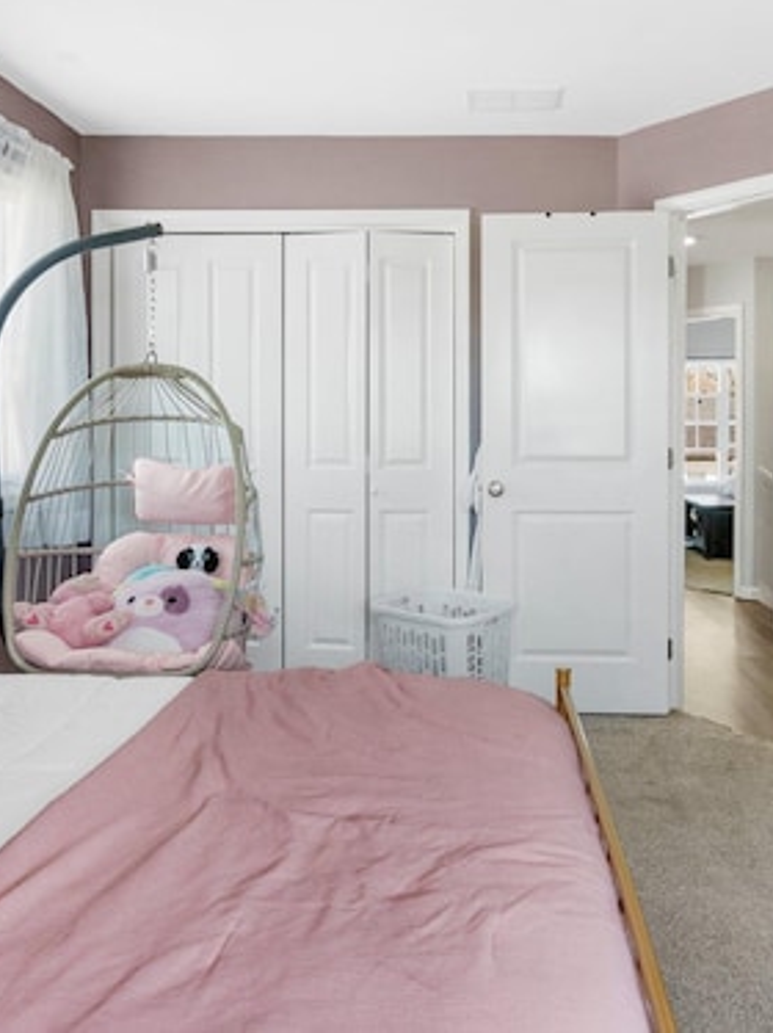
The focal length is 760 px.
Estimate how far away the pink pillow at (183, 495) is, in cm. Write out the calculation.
Edge pixels: (132, 490), (237, 494)
True size ≈ 37.3 cm
Size in the image = sqrt((237 - 132)^2 + (494 - 490)^2) = 105 px
Distance from the camera = focal length * true size / size in the image = 760 * 37.3 / 105 = 270.0 cm
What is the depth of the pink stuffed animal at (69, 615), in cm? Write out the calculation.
Edge pixels: (14, 615), (124, 616)
True size ≈ 34.8 cm
Size in the image = sqrt((124 - 14)^2 + (616 - 615)^2) = 110 px
Distance from the camera = focal length * true size / size in the image = 760 * 34.8 / 110 = 240.4 cm
